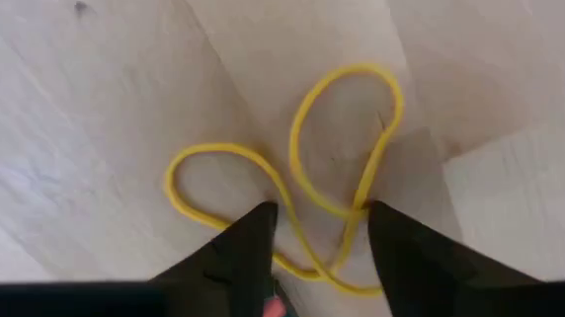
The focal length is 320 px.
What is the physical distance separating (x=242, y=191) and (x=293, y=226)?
0.021 meters

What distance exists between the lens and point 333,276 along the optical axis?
0.115 metres

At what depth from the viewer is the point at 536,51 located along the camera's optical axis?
0.084 m

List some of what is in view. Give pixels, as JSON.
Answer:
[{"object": "yellow rubber band", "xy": [305, 172]}]

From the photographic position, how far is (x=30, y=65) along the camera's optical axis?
0.279 ft

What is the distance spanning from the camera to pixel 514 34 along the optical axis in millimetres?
82

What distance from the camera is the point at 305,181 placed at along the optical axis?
0.099 metres

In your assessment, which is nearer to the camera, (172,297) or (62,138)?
(172,297)

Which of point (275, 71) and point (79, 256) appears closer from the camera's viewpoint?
point (275, 71)

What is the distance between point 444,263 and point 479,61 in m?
0.056

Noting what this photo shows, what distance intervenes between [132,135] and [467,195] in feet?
0.344

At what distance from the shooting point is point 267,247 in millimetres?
90

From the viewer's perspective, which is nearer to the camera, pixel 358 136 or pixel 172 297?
pixel 172 297

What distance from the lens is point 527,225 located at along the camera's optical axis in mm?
107

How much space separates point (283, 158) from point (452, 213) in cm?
6.0

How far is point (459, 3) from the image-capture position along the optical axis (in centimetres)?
8.0

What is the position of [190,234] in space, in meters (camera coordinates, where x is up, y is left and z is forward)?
(-0.025, 0.030, 0.107)

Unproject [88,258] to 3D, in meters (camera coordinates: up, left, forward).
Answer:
(-0.034, 0.065, 0.110)
